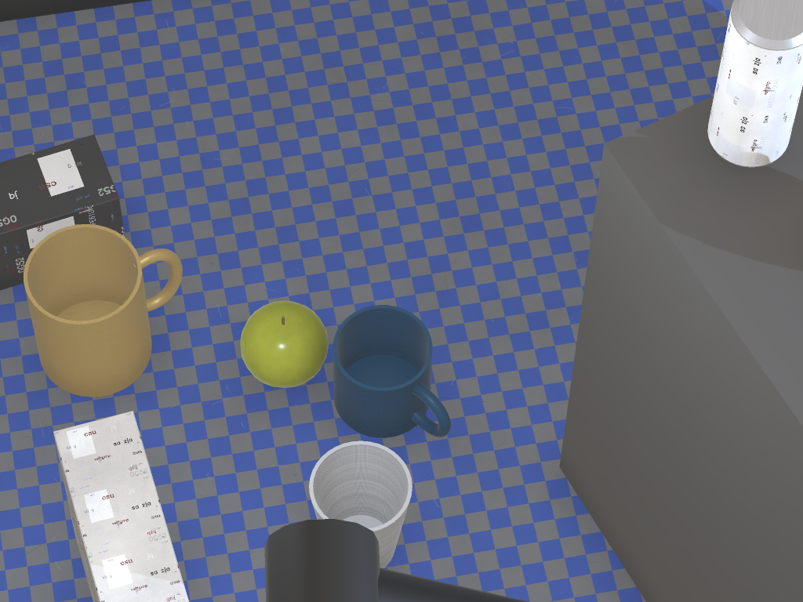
I'm curious how wide the mug at 91,290 is. Answer in feet. Answer: 0.4 feet
The mug at 91,290 from the can at 758,81, distance? Answer in feet. Answer: 2.4 feet
For the can at 758,81 and the mug at 91,290, which is farther from the camera? Answer: the mug
